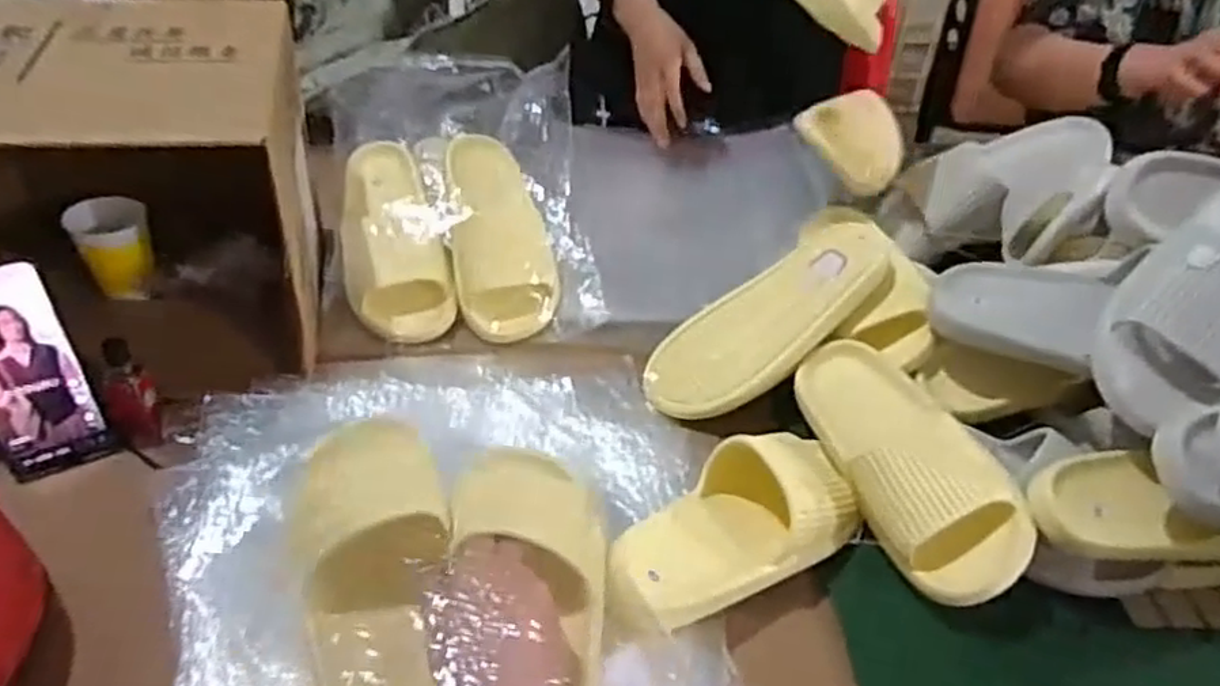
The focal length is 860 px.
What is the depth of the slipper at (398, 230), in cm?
88.1
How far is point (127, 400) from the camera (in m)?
0.686
